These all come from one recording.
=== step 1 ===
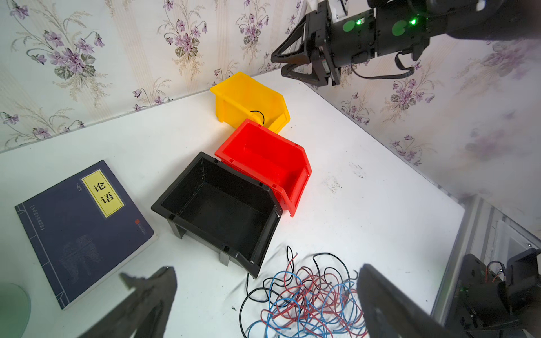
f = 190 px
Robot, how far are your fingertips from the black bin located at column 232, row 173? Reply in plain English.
The gap between the jaw tips and the black bin located at column 232, row 173 is about 245 mm.
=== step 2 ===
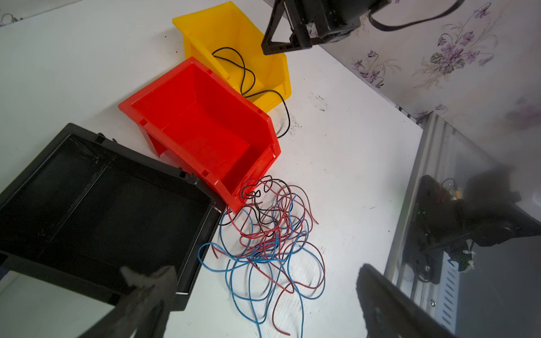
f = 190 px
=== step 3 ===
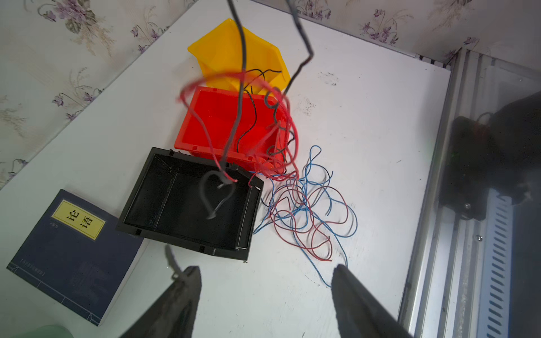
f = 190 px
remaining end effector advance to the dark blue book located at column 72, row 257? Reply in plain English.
Along where the gripper points, the separation between its tips and the dark blue book located at column 72, row 257 is 144 mm.
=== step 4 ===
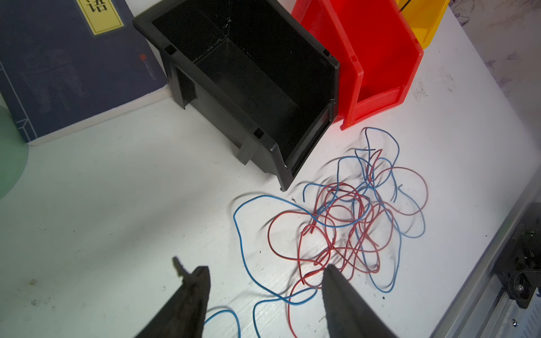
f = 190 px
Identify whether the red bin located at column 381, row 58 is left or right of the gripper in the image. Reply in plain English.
The red bin located at column 381, row 58 is positioned to the gripper's right.
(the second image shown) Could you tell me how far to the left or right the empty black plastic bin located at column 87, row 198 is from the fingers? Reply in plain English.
Laterally, the empty black plastic bin located at column 87, row 198 lies away from the gripper tips by 223 mm to the left.
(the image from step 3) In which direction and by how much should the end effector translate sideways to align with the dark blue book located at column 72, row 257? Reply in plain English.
The lateral move that lines the hand up with the dark blue book located at column 72, row 257 is 307 mm to the left.
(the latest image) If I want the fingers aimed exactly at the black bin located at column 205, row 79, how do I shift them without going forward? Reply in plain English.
To center the black bin located at column 205, row 79 on the tool axis, the gripper moves 48 mm to the left and 78 mm up.
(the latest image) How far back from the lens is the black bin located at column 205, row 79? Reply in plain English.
From where the picture was taken, the black bin located at column 205, row 79 is about 146 mm away.
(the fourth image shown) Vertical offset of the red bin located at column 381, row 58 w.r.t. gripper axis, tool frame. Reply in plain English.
Relative to where the jaws point in the wrist view, the red bin located at column 381, row 58 is 95 mm up.
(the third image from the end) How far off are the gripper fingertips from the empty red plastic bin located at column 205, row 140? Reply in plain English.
The straight-line distance between the gripper tips and the empty red plastic bin located at column 205, row 140 is 252 mm.
